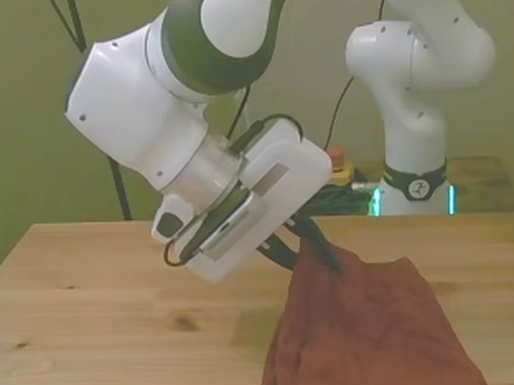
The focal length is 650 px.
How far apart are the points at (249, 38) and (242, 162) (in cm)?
13.9
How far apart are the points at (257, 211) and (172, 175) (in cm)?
10.3
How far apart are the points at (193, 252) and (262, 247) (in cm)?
7.7
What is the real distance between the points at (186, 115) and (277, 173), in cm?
10.7
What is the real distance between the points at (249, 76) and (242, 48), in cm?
2.8
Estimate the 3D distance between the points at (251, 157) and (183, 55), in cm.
13.2
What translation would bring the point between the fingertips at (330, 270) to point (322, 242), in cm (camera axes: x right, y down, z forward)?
-1.0, -3.2, -3.2
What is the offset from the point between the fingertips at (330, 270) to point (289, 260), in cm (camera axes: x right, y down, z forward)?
-4.8, -1.2, -2.4
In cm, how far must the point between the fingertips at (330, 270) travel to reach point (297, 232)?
7.4
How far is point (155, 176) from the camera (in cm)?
64.7
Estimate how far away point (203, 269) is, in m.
0.74
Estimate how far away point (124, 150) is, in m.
0.62
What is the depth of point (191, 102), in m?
0.66
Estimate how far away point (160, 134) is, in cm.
62.2
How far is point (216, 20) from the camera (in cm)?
55.3
